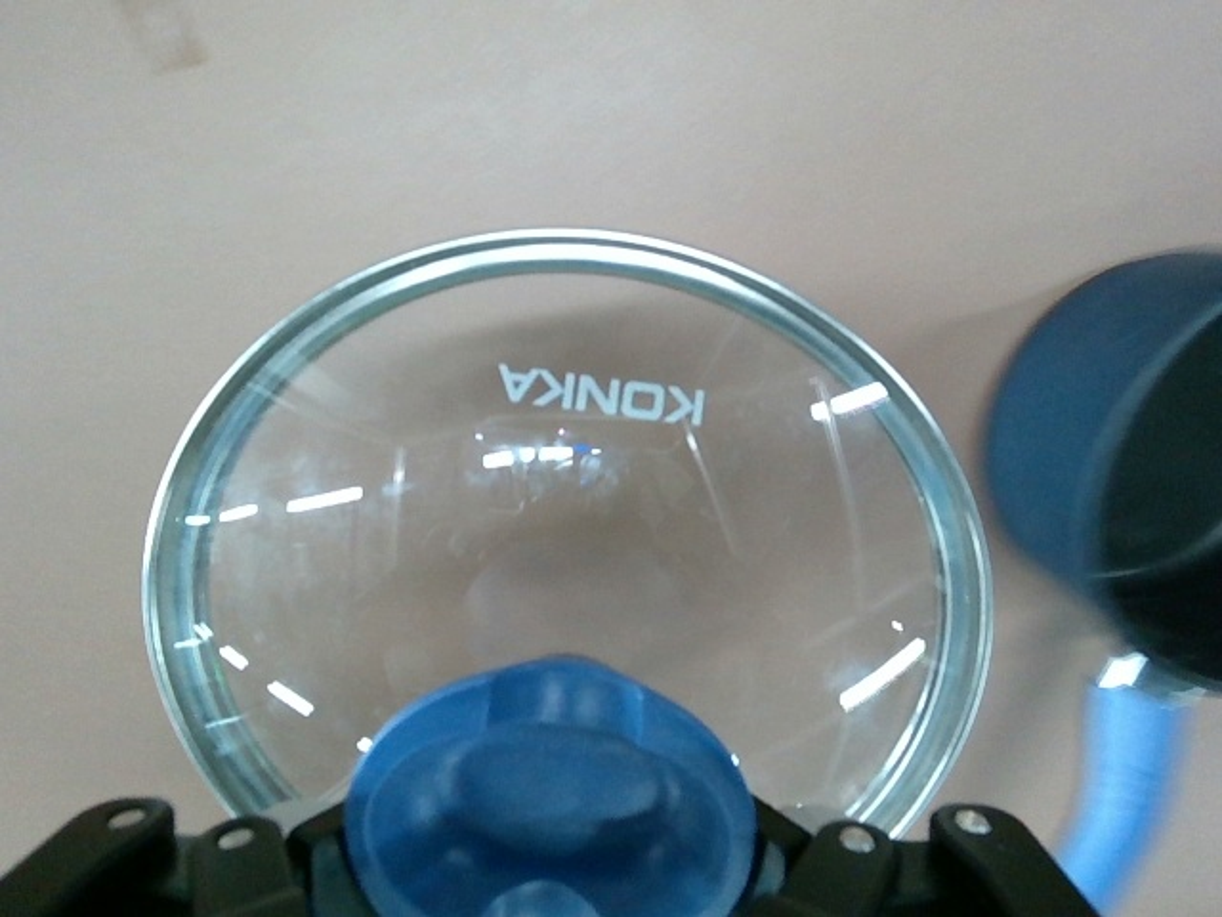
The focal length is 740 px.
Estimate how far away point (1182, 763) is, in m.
0.400
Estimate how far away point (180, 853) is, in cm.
10.8
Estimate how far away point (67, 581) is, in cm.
32.3
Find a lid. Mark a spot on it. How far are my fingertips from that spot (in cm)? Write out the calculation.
Where the fingertips would meet: at (570, 746), depth ≈ 16.4 cm
Lid: at (520, 447), depth ≈ 31.4 cm
Forward = object depth − fingertip depth = 31.4 − 16.4 = 15.0 cm
Right of the fingertips ≈ -3.1 cm
Down from the fingertips ≈ -7.0 cm
Total distance = √(forward² + right² + down²) = √(15.0² + (-3.1)² + (-7.0)²) = 16.8 cm
